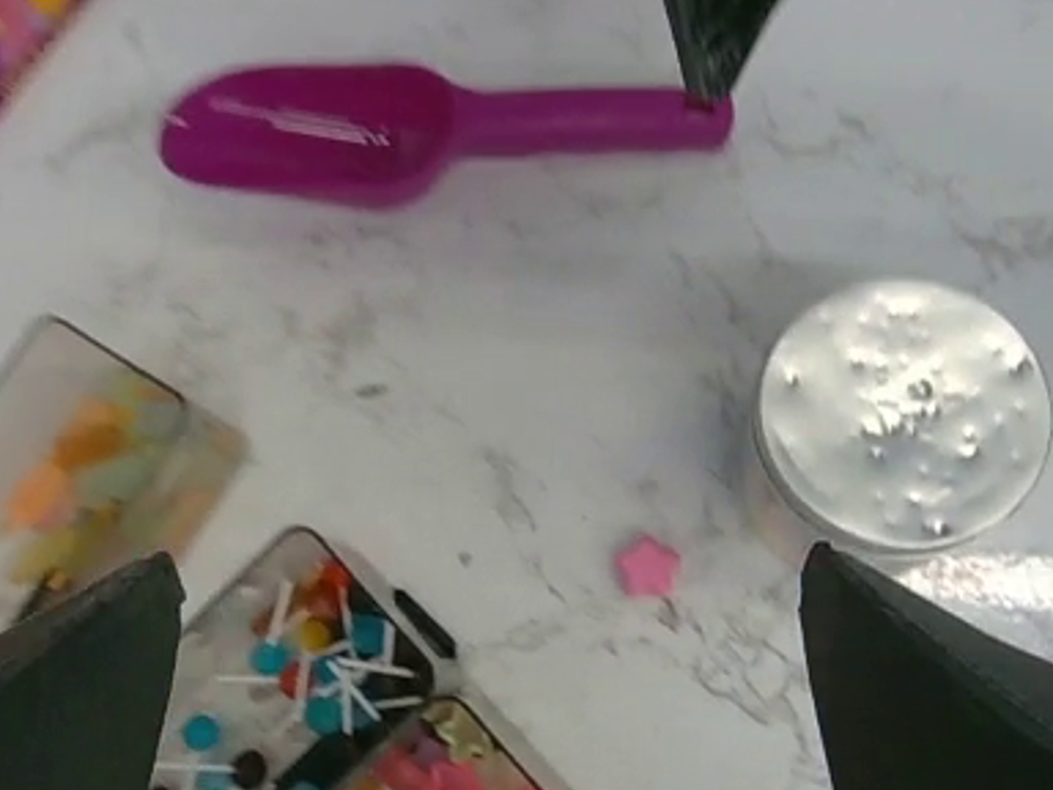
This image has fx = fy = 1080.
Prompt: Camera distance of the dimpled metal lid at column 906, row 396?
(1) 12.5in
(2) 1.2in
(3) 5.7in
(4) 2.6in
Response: 1

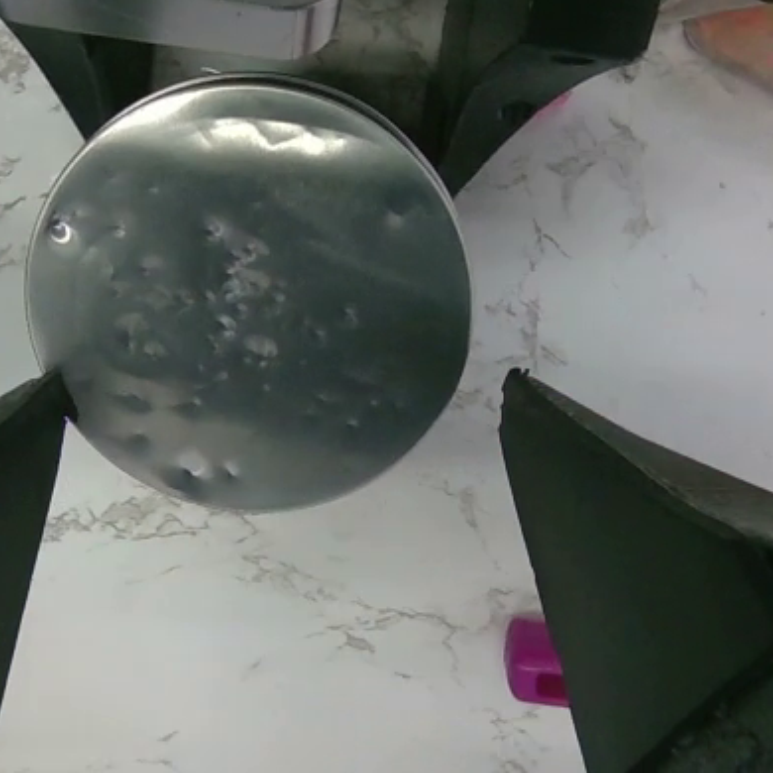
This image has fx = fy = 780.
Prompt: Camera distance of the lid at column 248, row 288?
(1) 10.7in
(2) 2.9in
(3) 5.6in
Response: 3

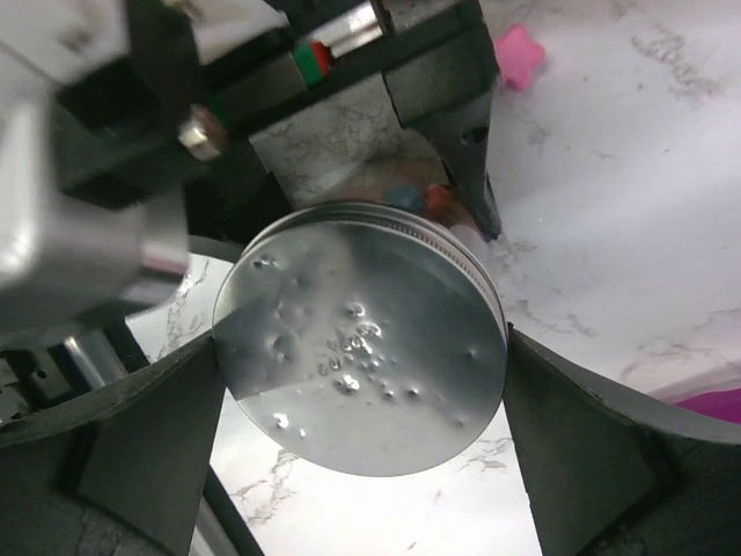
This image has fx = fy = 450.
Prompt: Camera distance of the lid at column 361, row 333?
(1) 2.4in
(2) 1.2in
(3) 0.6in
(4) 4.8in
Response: 4

